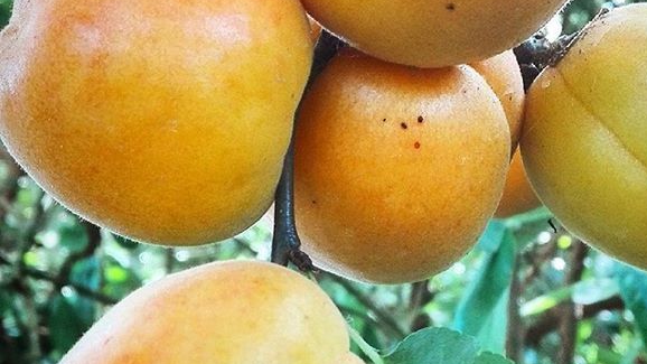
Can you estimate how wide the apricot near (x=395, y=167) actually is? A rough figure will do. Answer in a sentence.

The true width of the apricot near (x=395, y=167) is 4 centimeters.

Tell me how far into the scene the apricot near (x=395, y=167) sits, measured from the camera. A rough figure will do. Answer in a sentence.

The camera is separated from the apricot near (x=395, y=167) by 29 centimeters.

